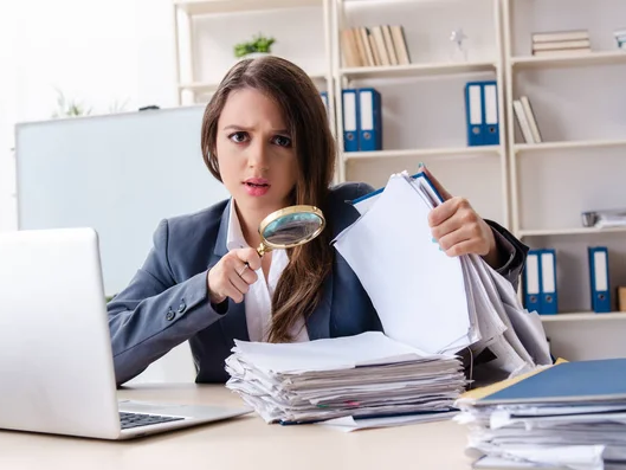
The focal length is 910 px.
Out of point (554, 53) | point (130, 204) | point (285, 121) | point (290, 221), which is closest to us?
point (290, 221)

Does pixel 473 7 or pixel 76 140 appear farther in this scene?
pixel 473 7

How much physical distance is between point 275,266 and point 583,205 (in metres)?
3.20

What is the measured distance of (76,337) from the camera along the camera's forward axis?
102 cm

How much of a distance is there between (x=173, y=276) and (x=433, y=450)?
894mm

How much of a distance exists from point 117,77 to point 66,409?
13.1 feet

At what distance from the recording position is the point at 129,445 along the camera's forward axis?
1020mm

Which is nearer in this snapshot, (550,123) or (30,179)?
(30,179)

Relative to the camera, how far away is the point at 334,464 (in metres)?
0.88

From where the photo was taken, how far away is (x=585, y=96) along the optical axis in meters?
4.53

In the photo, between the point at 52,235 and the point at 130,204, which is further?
the point at 130,204

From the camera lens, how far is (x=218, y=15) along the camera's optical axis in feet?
15.8

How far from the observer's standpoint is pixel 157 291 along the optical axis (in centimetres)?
174

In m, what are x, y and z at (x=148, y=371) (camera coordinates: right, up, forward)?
(-0.39, -0.32, 2.16)

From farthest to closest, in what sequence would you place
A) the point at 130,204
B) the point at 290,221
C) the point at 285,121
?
the point at 130,204
the point at 285,121
the point at 290,221

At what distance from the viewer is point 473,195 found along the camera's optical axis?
461 centimetres

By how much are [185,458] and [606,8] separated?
4122 millimetres

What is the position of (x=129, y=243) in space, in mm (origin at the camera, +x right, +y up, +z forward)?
(-511, -23, 2534)

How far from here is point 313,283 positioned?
1.59 meters

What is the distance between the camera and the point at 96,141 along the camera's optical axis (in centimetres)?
254

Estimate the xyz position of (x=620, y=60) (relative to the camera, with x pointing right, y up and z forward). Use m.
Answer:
(1.50, 0.85, 4.43)

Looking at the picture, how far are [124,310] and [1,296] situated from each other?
583 mm

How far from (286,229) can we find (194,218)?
570 mm
